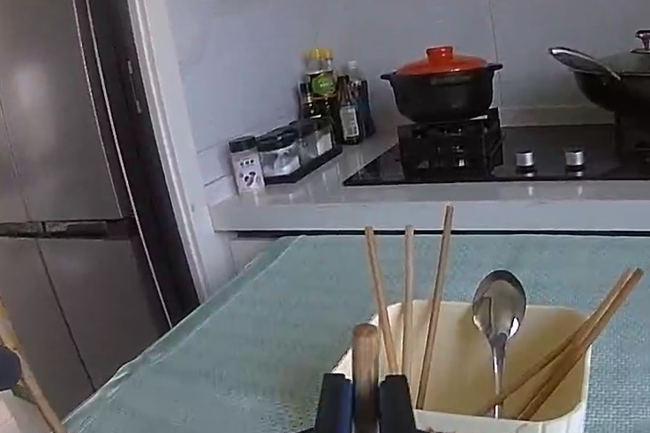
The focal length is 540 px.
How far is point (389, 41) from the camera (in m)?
1.326
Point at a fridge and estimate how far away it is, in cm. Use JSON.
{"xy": [49, 170], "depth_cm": 111.9}
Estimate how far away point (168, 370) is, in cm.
60.5
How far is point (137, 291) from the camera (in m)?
1.124
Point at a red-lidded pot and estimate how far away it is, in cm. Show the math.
Position in the image: (446, 86)
Edge pixels: (392, 89), (493, 77)
Apparent size = sqrt((493 - 392)**2 + (89 - 77)**2) = 102 px
Real size ~ 20.2 cm
Depth = focal length * real size / apparent size = 540 * 20.2 / 102 = 106.9 cm
